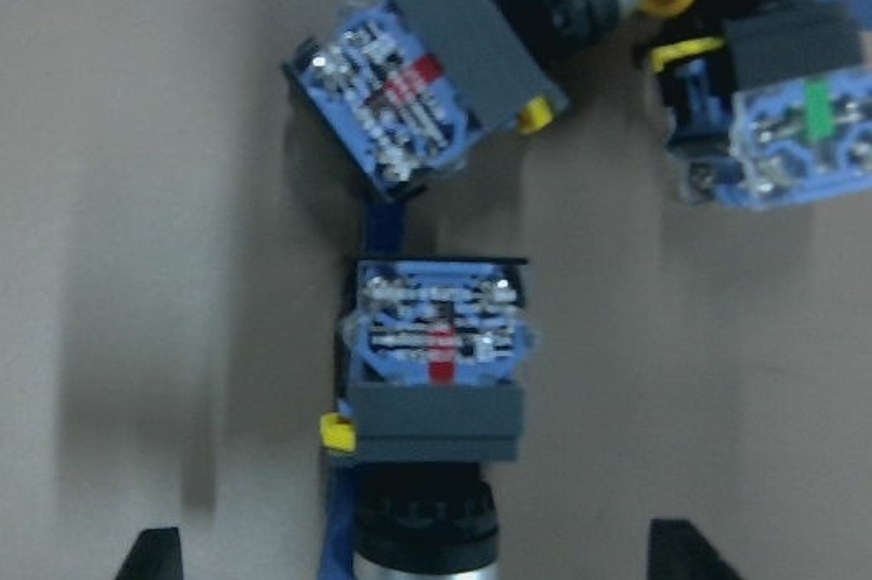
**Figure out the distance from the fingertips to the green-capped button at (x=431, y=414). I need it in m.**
0.035

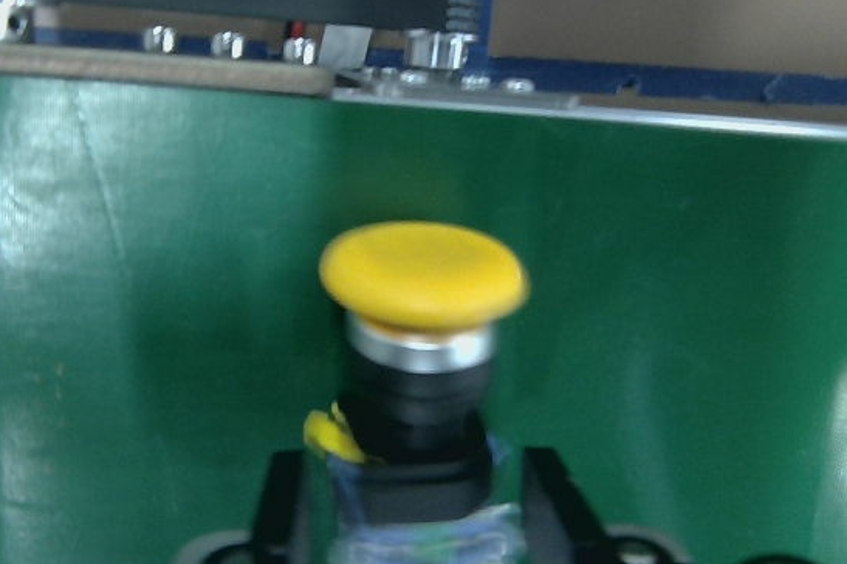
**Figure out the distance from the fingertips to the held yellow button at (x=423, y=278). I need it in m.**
0.058

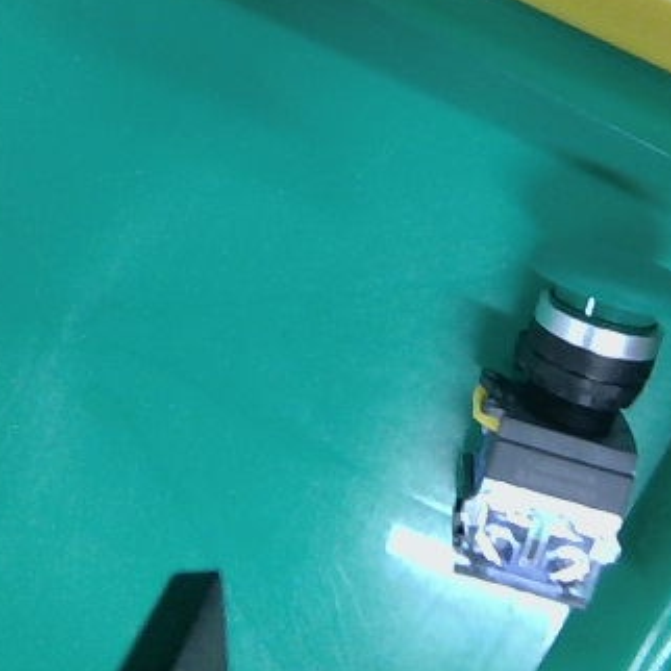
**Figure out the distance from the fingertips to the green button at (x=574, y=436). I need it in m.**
0.058

